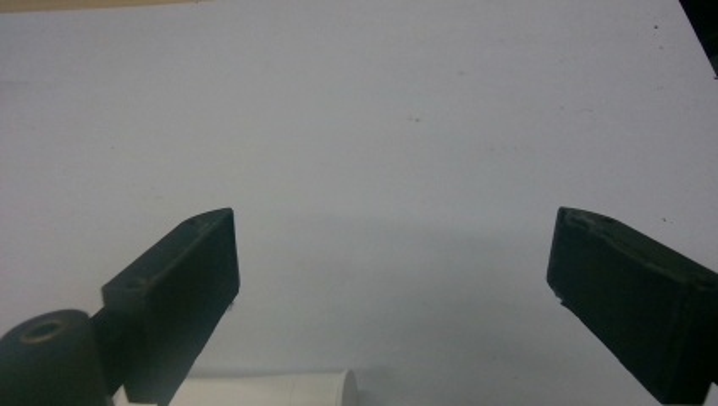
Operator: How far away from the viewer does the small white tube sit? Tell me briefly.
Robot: Relative to the camera, the small white tube sits at a depth of 14.8 cm.
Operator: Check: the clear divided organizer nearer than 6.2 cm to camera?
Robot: No clear divided organizer in view, so I can't say.
